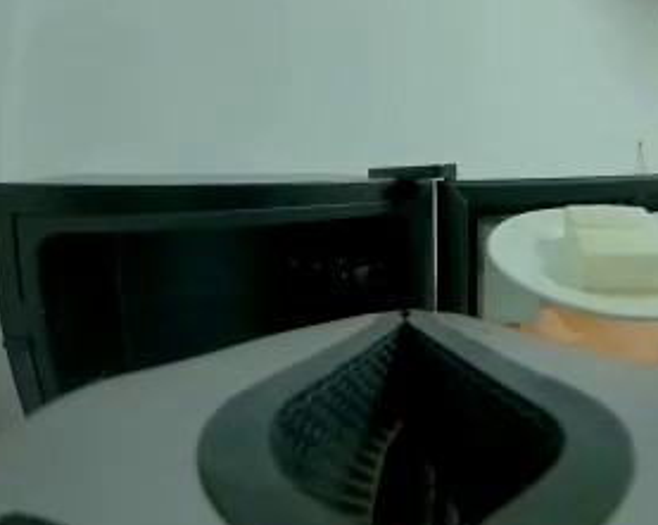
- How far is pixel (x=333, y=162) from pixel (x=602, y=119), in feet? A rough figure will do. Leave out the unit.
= 5
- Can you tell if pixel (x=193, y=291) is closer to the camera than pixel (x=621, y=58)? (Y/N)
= Y
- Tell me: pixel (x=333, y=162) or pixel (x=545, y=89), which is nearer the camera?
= pixel (x=333, y=162)
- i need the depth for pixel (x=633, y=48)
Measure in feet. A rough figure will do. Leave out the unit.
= 5
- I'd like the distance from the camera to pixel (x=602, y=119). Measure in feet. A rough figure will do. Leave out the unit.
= 4
